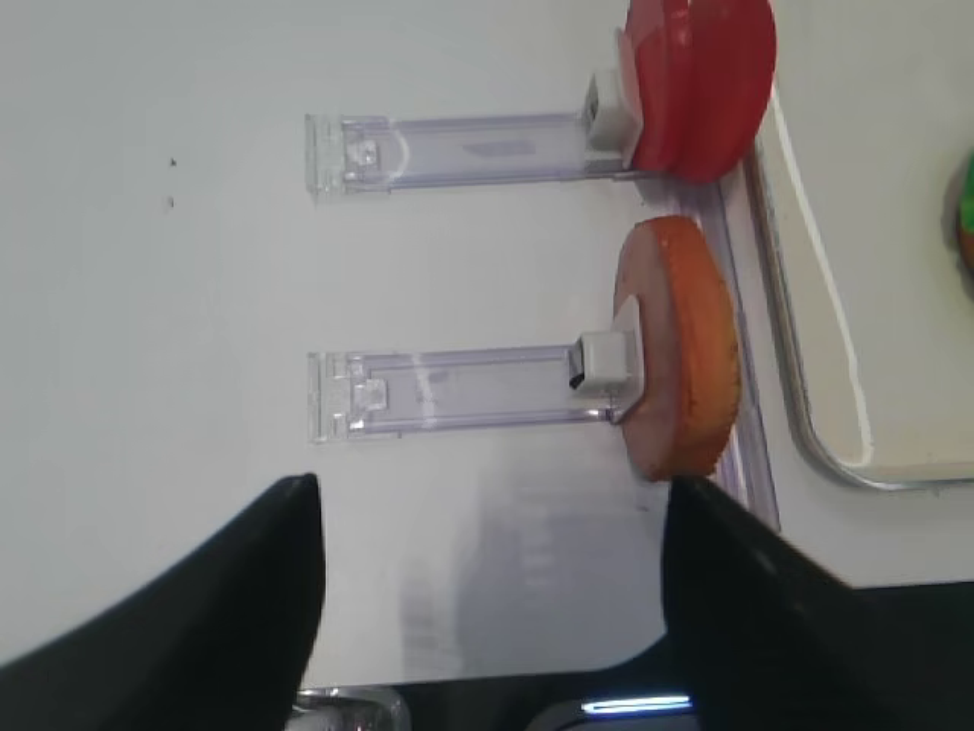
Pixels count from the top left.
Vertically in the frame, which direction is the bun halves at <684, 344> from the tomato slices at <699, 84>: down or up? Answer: Down.
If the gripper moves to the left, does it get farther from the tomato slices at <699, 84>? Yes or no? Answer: Yes.
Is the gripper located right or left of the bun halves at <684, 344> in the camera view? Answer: Left.
